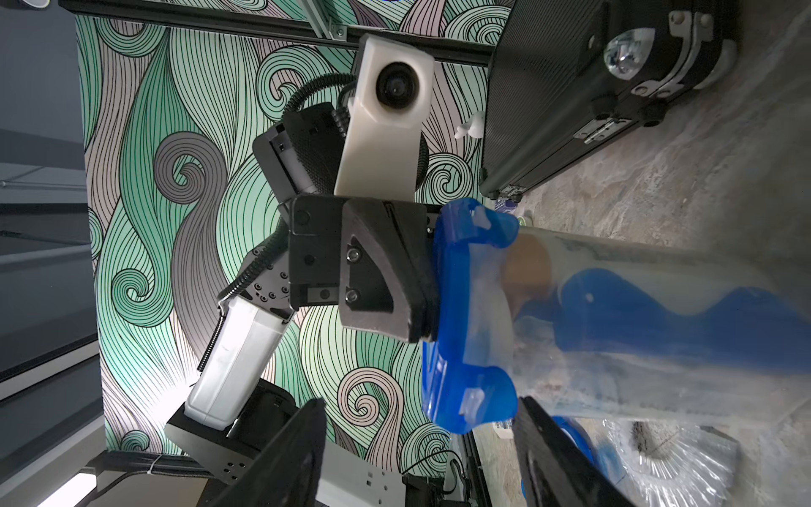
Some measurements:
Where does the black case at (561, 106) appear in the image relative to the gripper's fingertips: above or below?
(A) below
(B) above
(B) above
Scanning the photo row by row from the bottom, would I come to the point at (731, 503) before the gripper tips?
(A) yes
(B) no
(A) yes
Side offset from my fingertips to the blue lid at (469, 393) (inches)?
right by 0.7 in
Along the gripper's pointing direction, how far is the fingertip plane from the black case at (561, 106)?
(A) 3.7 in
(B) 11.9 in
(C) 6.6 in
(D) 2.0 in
(C) 6.6 in
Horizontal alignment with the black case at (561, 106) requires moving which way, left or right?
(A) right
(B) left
(A) right
